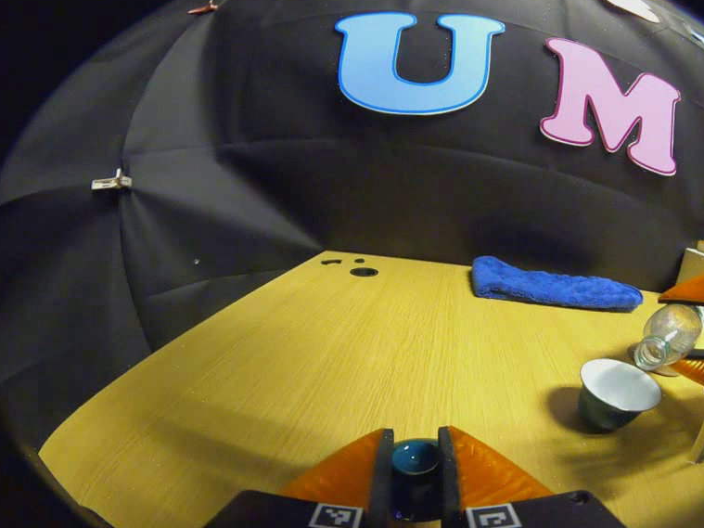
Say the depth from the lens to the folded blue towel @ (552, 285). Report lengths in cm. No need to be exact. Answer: The depth is 48 cm.
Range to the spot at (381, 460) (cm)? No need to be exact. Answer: The depth is 9 cm.
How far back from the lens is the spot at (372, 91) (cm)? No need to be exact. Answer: Its depth is about 49 cm.
